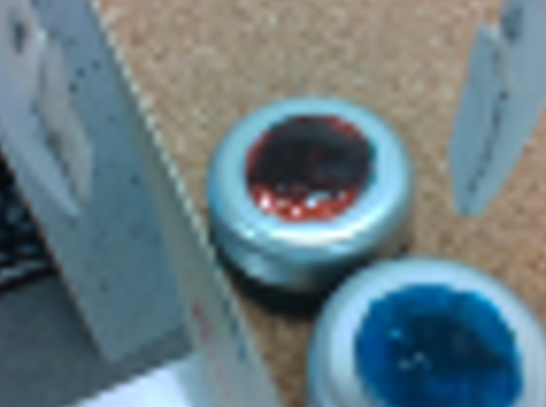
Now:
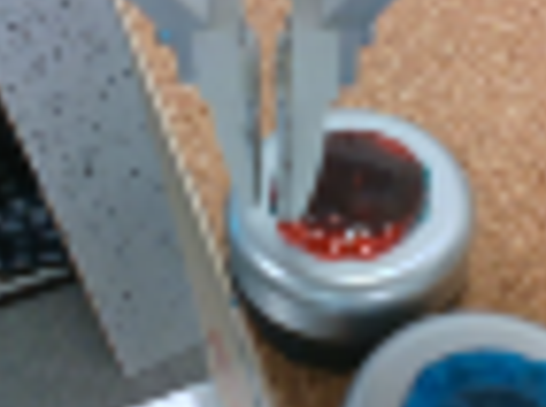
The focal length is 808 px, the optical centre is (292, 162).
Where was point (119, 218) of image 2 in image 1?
[93, 208]
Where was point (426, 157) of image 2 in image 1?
[372, 133]
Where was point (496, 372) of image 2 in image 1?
[430, 302]
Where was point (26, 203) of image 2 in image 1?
[2, 198]
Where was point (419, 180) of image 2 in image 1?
[365, 153]
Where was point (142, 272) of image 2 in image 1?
[119, 259]
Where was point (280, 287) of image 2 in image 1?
[256, 247]
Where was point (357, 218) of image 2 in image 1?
[317, 187]
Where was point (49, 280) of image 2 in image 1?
[27, 272]
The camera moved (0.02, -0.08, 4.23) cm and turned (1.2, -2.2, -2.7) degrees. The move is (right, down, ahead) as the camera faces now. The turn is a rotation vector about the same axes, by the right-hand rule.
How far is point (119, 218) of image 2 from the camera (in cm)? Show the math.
Match in image 1: (93, 208)
Lens distortion: small
Corrected for the turn = (93, 208) rotated by (-1.2, 2.2, 2.7) degrees = (123, 216)
Parallax in x = 123 - 119 = 4 px, too small to triangulate
Depth: about 136.1 cm
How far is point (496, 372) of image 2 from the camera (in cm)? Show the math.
Match in image 1: (430, 302)
Lens distortion: small
Corrected for the turn = (430, 302) rotated by (-1.2, 2.2, 2.7) degrees = (456, 328)
Parallax in y = 328 - 372 = -44 px
Pixels from centre = 328 - 162 = 166 px
Depth = (focal length * move down - pixels from centre * move ahead) / parallax = (808 * (-0.08) - 166 * 4.23) / (-44) = (-64.64 - 702.18) / (-44) = -766.82 / (-44) = 17.4 cm
